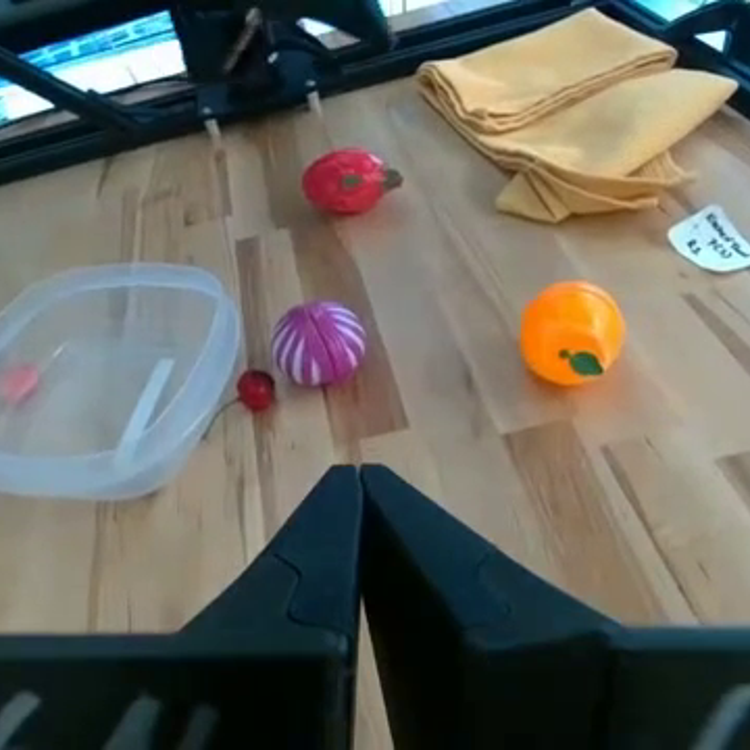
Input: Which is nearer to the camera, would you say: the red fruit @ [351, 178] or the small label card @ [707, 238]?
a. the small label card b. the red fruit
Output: a. the small label card
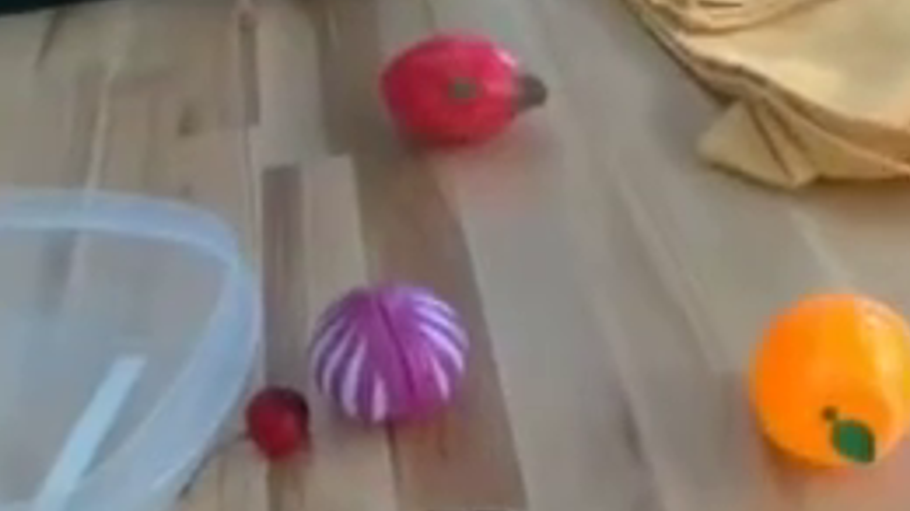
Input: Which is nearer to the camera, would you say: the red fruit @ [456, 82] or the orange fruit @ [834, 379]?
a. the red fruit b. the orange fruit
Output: b. the orange fruit
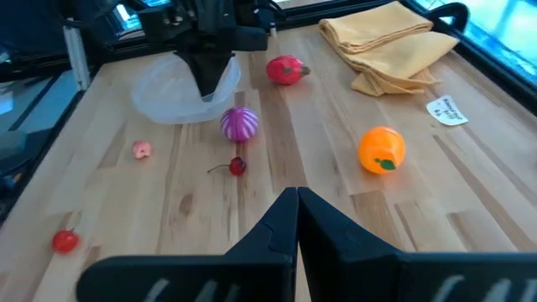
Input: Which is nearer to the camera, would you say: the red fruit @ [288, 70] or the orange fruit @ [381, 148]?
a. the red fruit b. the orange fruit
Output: b. the orange fruit
